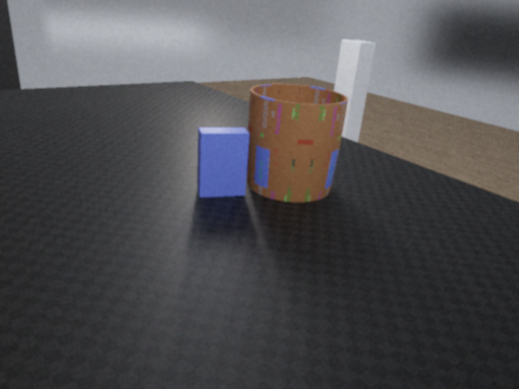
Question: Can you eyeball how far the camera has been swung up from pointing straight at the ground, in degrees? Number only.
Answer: 65

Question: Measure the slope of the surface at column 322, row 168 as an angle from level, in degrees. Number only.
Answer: 87

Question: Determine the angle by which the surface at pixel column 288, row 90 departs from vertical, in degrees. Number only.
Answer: 1

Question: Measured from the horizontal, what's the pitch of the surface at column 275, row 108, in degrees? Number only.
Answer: 90

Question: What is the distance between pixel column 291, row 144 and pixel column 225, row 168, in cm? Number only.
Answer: 9.0

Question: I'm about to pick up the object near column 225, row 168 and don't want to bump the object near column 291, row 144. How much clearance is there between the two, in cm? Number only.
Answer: 1.0

